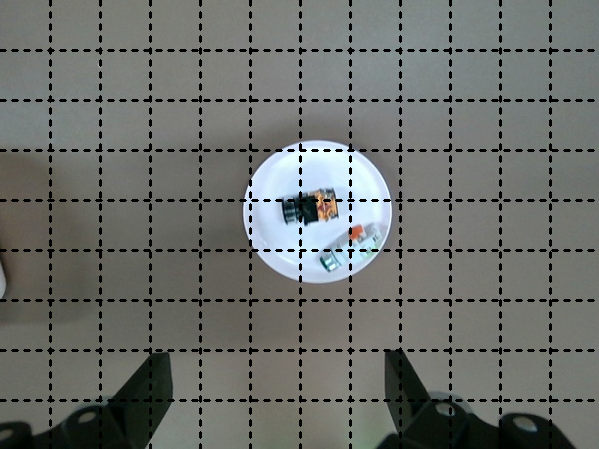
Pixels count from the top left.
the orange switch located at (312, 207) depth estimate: 437 mm
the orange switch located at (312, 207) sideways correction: 26 mm right
